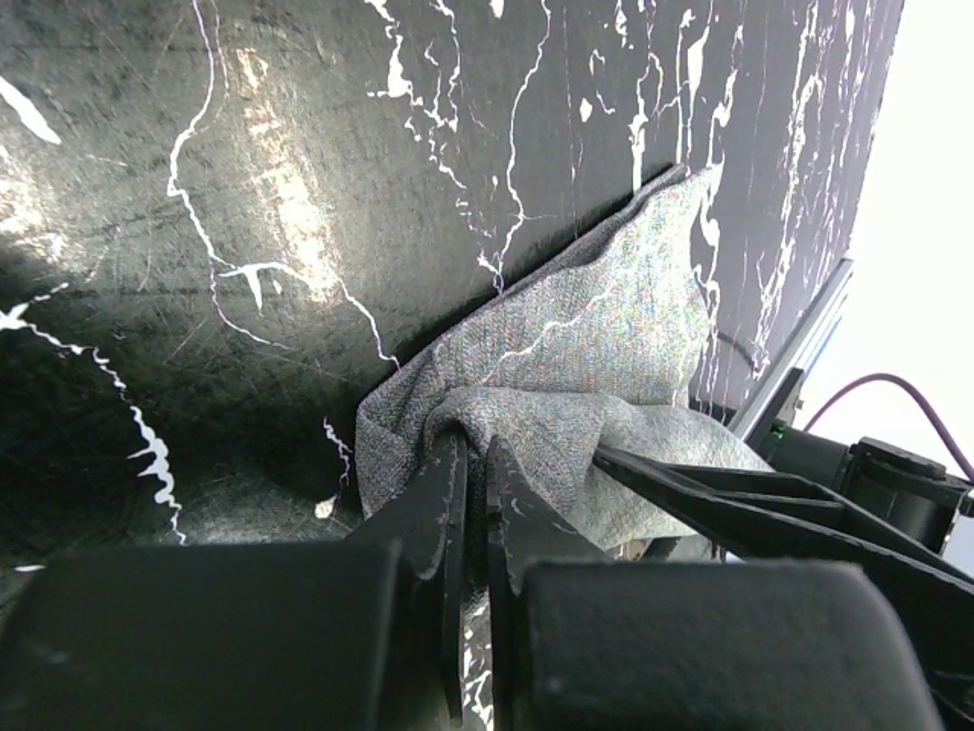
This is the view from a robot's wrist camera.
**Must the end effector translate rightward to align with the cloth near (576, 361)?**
yes

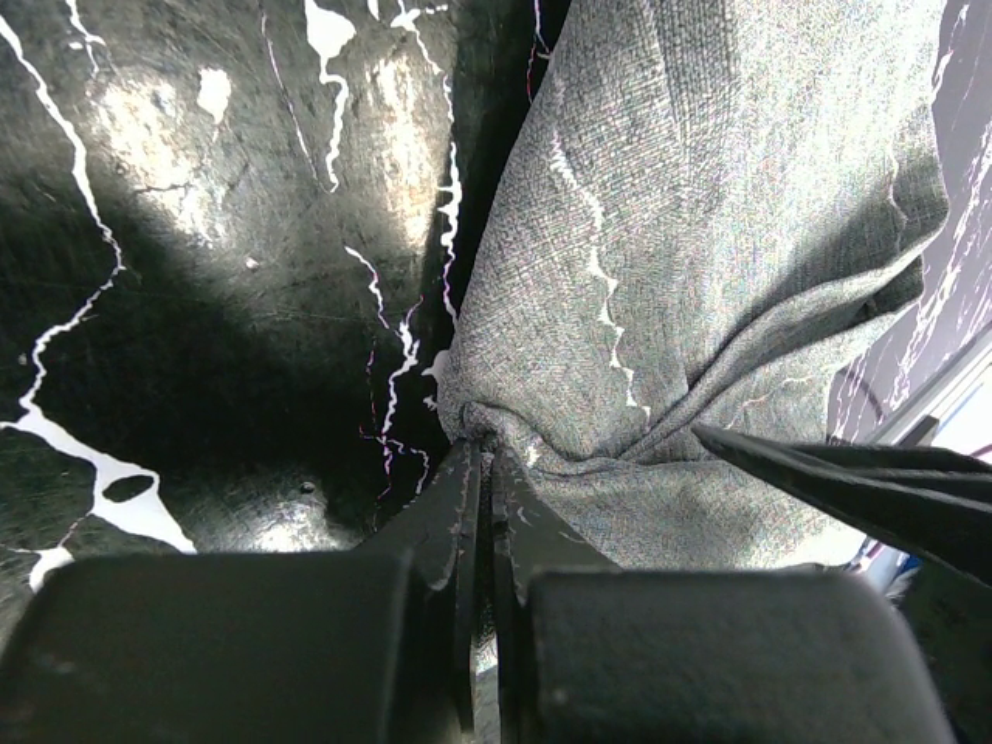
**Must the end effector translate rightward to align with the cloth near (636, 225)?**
yes

